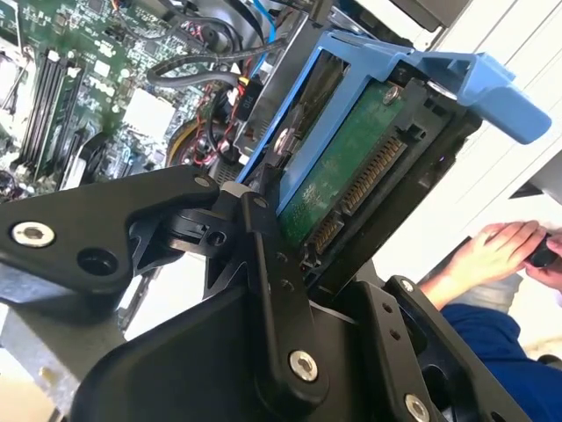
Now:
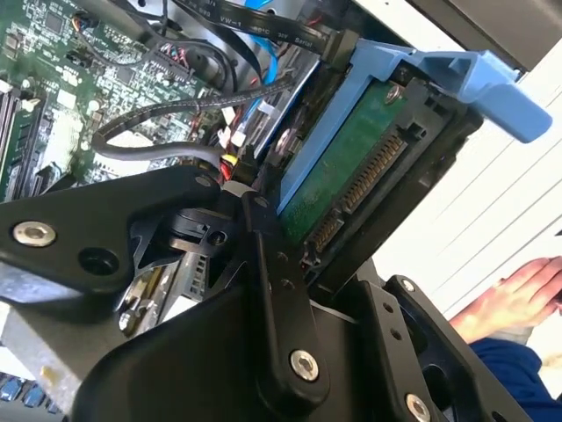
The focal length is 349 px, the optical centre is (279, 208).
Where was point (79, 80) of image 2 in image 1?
[113, 52]
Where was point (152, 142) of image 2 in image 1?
[172, 105]
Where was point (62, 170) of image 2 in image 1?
[96, 129]
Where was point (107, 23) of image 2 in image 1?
[138, 4]
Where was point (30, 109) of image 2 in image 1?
[73, 75]
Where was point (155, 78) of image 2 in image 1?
[176, 51]
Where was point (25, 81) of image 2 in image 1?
[70, 52]
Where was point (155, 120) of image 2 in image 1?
[175, 86]
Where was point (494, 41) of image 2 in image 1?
[422, 5]
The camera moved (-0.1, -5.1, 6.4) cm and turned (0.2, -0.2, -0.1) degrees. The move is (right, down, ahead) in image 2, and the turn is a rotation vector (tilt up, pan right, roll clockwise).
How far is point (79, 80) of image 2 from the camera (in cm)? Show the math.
Match in image 1: (113, 52)
Lens distortion: small
Without the rotation = (113, 52) rotated by (-0.2, 0.2, 0.1) degrees = (115, 53)
Disparity in x = 115 - 79 = 36 px
Pixels from centre = 115 - 279 = -164 px
Depth = (focal length * move right - pixels from centre * move ahead) / disparity = (349 * (-0.1) - (-164) * 6.4) / 36 = (-34.9 - (-1049.6)) / 36 = 1014.7 / 36 = 28.2 cm
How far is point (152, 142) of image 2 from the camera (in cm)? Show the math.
Match in image 1: (172, 105)
Lens distortion: small
Without the rotation = (172, 105) rotated by (-0.2, 0.2, 0.1) degrees = (174, 106)
Disparity in y = 106 - 142 = -36 px
Pixels from centre = 106 - 208 = -102 px
Depth = (focal length * move down - pixels from centre * move ahead) / disparity = (349 * (-5.1) - (-102) * 6.4) / (-36) = (-1779.9 - (-652.8)) / (-36) = -1127.1 / (-36) = 31.3 cm
